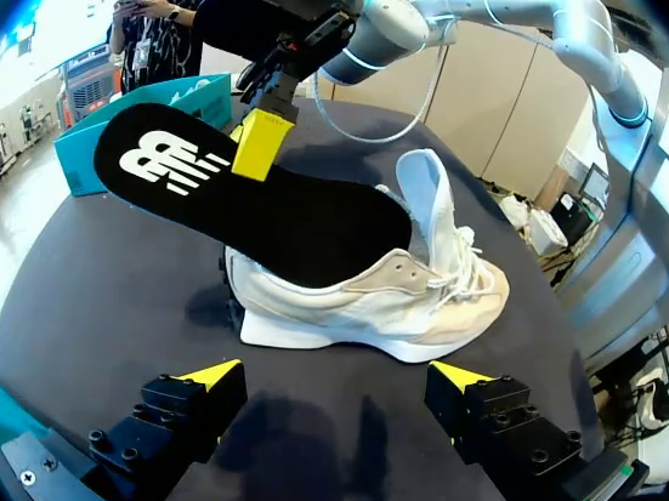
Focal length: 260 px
* **proximity winner the insole at pixel (256, 203) vs the shoe at pixel (370, 300):** the insole
* **distance camera to point (173, 337):** 20.0 centimeters
* **lens-to-point (398, 453) distance:** 16.0 centimeters
* **point (210, 134) or point (136, 231) farther away:** point (136, 231)
* **Distance (the shoe at pixel (370, 300), point (210, 134)):** 15.0 centimeters
* **lens-to-point (534, 140) distance:** 185.5 centimeters
* **point (385, 313) depth value:** 19.2 centimeters
